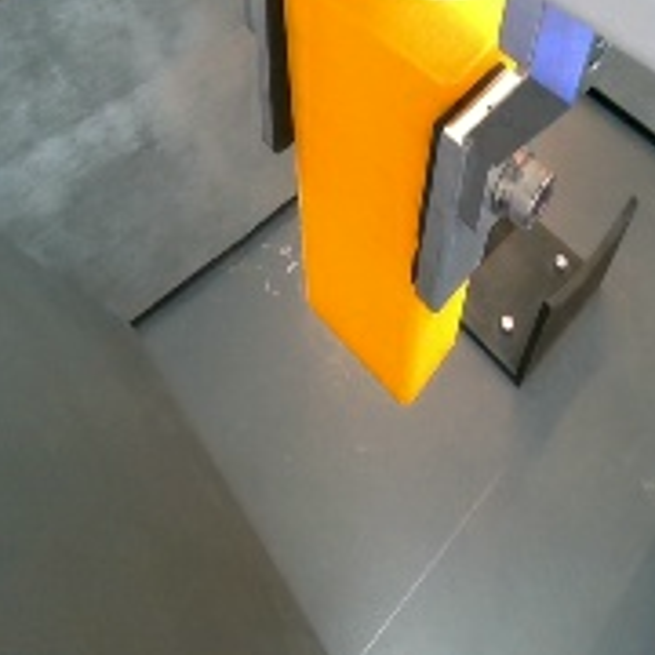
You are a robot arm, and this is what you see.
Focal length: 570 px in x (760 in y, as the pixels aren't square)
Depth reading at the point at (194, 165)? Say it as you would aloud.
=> Forty-seven centimetres
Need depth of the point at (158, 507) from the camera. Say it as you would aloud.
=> Thirty-two centimetres
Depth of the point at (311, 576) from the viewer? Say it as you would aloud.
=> Thirty-seven centimetres
